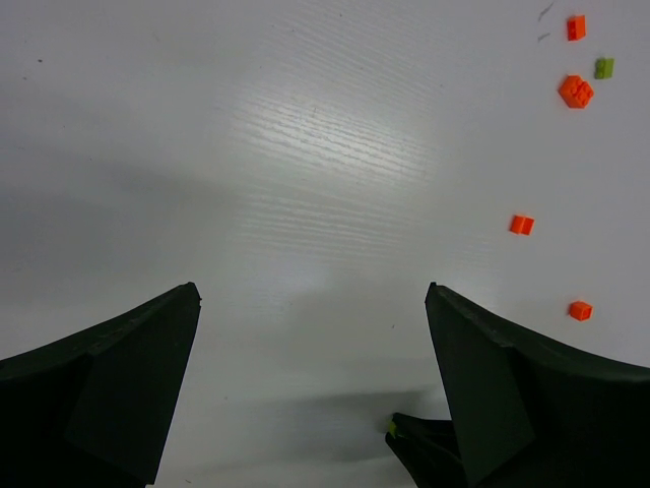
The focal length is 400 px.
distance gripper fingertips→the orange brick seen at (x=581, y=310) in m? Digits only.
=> 0.405
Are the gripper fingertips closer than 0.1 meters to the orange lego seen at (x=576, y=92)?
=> Nope.
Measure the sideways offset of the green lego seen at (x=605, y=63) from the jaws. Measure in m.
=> right: 0.244
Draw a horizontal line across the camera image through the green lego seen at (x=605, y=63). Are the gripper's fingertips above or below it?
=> Below.
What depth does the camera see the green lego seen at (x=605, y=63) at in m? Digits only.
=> 0.335
